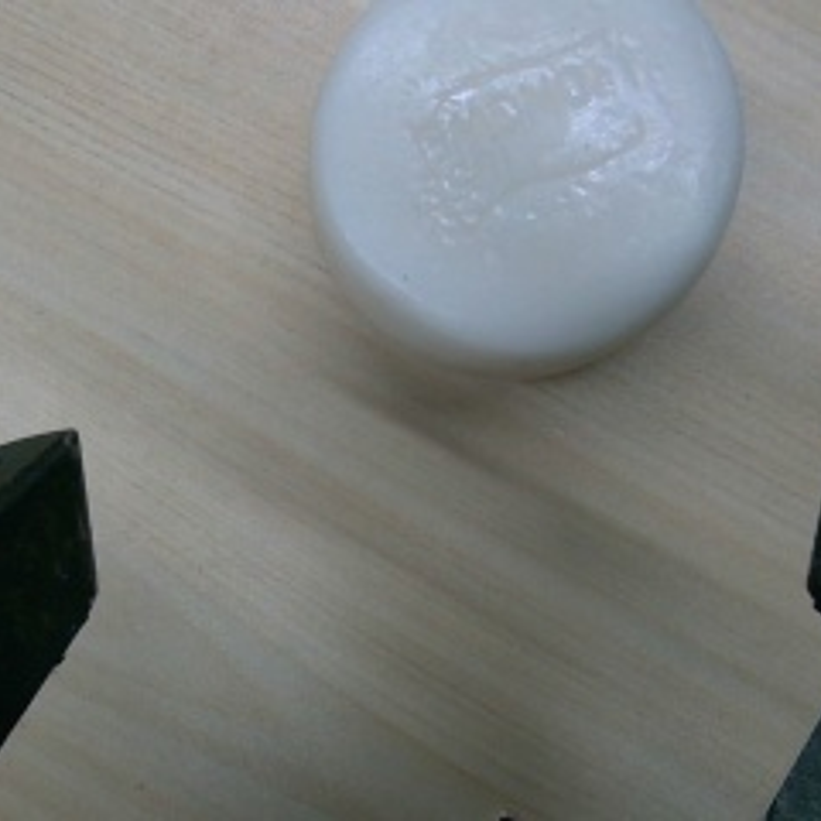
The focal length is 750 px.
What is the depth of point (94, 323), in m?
0.149
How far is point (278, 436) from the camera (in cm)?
14.5
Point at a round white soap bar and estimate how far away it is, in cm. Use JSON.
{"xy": [528, 145], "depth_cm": 10.4}
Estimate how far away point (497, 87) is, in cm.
10.5
